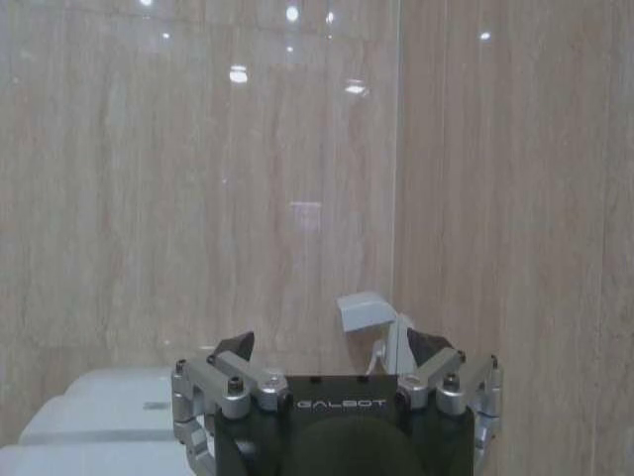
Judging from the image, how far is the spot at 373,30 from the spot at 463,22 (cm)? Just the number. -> 34.3
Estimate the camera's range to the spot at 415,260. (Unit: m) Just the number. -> 0.633
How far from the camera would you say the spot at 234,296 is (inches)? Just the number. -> 28.9
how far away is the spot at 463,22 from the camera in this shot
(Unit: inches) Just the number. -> 18.9
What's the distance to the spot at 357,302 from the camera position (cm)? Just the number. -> 61.5
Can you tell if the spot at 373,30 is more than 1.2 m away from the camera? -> Nope
